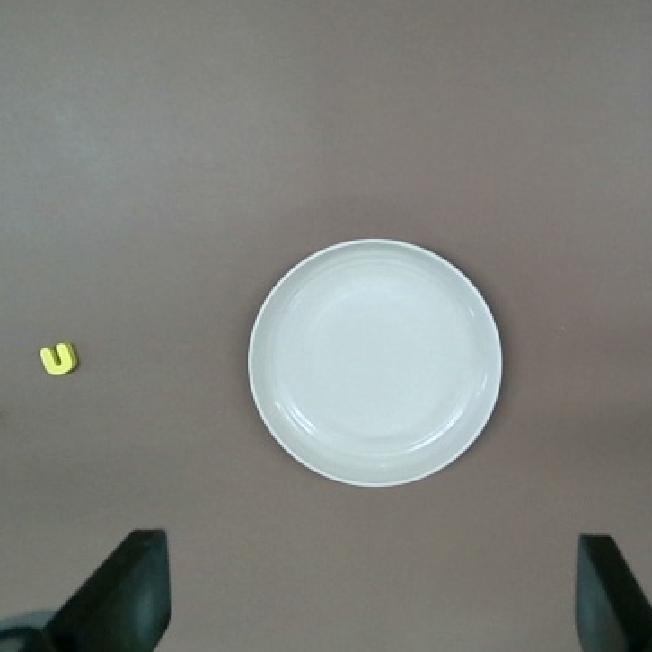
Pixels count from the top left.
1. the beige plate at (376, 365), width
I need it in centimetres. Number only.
20.0
